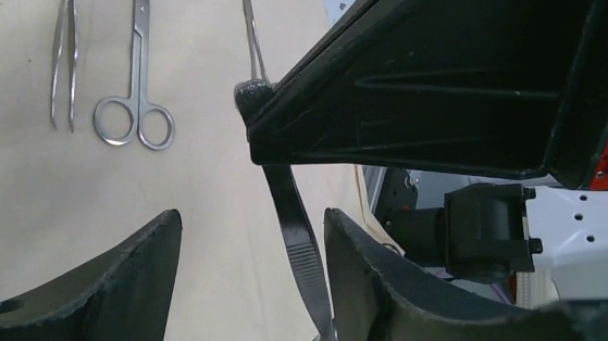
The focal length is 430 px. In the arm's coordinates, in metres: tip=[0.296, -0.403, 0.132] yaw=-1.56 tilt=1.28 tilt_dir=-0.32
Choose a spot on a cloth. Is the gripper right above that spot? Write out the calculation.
Cloth: pixel (26, 200)
Where the gripper would land: (253, 214)
Gap right in the image ~ -0.035 m
Gap up in the image ~ 0.012 m
Image right, in the arm's axes = (cos(yaw), sin(yaw)) = (cos(-1.56), sin(-1.56)) = (0.011, -1.000)
Image up, in the arm's axes = (-sin(yaw), cos(yaw)) = (1.000, 0.011)
Move = gap right * image right + gap up * image up = -0.035 * (0.011, -1.000) + 0.012 * (1.000, 0.011) = (0.012, 0.035) m
Goal = tip + move = (0.296, -0.403) + (0.012, 0.035) = (0.308, -0.368) m
Distance to move = sqrt(0.012**2 + 0.035**2) = 0.037 m
Lined up (within 0.02 m)? 0.037 >= 0.02, so no
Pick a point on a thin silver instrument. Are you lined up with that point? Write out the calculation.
Thin silver instrument: pixel (137, 105)
Where the gripper would land: (253, 214)
Gap right in the image ~ 0.018 m, after correcting for the viewing angle (in raw pixels, the point is left of the landing spot)
Gap up in the image ~ 0.077 m
Image right, in the arm's axes = (cos(yaw), sin(yaw)) = (cos(-1.56), sin(-1.56)) = (0.011, -1.000)
Image up, in the arm's axes = (-sin(yaw), cos(yaw)) = (1.000, 0.011)
Move = gap right * image right + gap up * image up = 0.018 * (0.011, -1.000) + 0.077 * (1.000, 0.011) = (0.077, -0.017) m
Goal = tip + move = (0.296, -0.403) + (0.077, -0.017) = (0.373, -0.420) m
Distance to move = sqrt(0.077**2 + (-0.017)**2) = 0.079 m
Lined up (within 0.02 m)? 0.079 >= 0.02, so no
